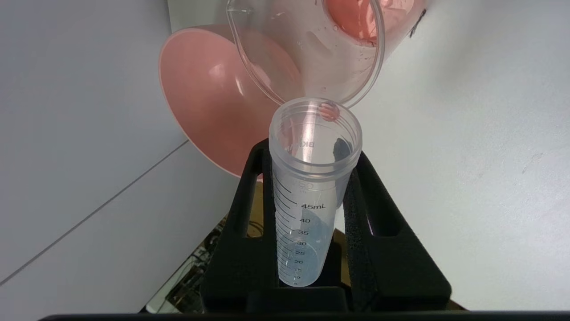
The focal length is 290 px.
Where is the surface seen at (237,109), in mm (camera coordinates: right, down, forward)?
(-51, -55, 325)

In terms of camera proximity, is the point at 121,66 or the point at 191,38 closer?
the point at 191,38

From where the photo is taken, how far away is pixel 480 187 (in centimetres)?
24.9

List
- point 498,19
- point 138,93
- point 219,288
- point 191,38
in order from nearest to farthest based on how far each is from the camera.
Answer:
point 219,288, point 498,19, point 191,38, point 138,93

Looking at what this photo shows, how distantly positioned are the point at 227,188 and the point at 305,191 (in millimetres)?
622

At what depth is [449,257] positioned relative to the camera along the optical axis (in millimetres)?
319

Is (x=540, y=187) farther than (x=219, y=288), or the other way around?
(x=540, y=187)

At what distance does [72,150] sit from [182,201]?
0.266 m

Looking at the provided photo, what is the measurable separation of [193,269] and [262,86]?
9.688ft

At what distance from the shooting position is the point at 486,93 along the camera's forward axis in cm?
20.4

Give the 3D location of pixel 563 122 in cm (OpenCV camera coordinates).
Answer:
(18.7, -2.4, 18.9)

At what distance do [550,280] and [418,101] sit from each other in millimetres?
215

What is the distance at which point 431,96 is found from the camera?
0.226 metres

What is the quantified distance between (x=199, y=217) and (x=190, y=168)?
17.3 cm

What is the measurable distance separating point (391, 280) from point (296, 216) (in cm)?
5.4

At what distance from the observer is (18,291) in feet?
1.061

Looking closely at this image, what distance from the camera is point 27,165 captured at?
26.8cm

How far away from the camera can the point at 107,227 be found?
1.316 ft

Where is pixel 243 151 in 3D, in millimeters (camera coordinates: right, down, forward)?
(-42, -7, 315)

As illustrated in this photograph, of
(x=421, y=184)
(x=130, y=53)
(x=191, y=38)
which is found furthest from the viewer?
(x=130, y=53)

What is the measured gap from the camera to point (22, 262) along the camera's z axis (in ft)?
1.021

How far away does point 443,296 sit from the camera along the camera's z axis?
62 millimetres
